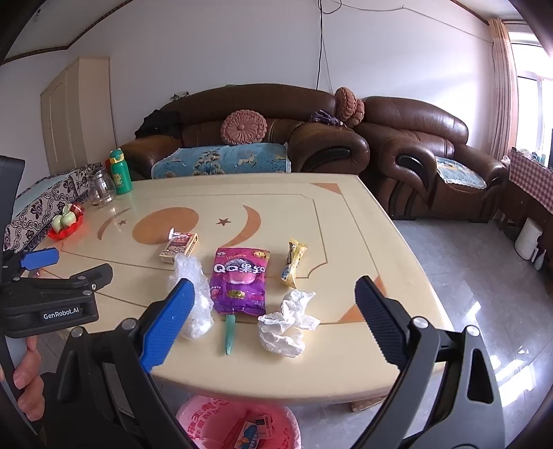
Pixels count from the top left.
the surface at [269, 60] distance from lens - 156.5 cm.
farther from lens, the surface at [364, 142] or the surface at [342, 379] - The surface at [364, 142].
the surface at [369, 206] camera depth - 60.7 cm.
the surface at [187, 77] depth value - 165.8 cm.
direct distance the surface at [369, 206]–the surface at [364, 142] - 69.5 cm.
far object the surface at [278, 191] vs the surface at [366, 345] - The surface at [278, 191].
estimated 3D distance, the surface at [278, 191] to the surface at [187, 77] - 190.2 cm.
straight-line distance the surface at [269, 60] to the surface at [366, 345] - 214.7 cm.
